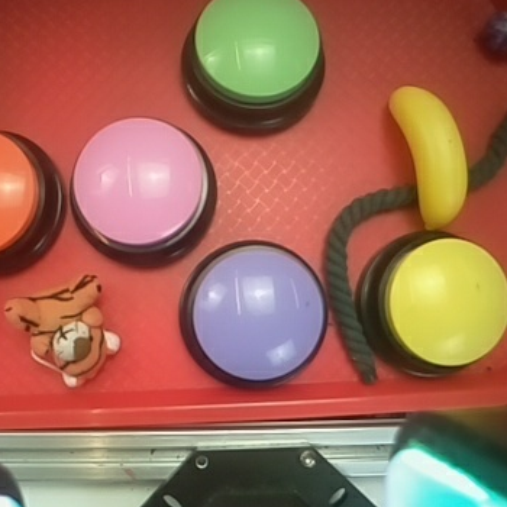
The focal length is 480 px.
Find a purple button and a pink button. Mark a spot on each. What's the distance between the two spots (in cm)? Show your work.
Purple button: pixel (255, 312), depth ≈ 25.9 cm
Pink button: pixel (144, 183), depth ≈ 26.0 cm
Offset in the image plane ≈ 9.3 cm
Depth offset = 26.0 - 25.9 = 0.1 cm
Total distance = √(offset in the image plane² + depth offset²) = √(9.3² + 0.1²) = 9.3 cm
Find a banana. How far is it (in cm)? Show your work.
Position in the image: (429, 155)
Edges: (414, 87), (454, 219)
Size in the image = √((454 - 414)² + (219 - 87)²) = 138 px
True size ≈ 8.0 cm
Depth = focal length × true size / size in the image = 480 × 8.0 / 138 = 27.8 cm
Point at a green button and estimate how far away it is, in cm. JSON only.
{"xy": [255, 45], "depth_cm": 26.1}
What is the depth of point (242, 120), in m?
0.282
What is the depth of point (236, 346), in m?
0.261
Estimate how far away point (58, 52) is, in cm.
29.1
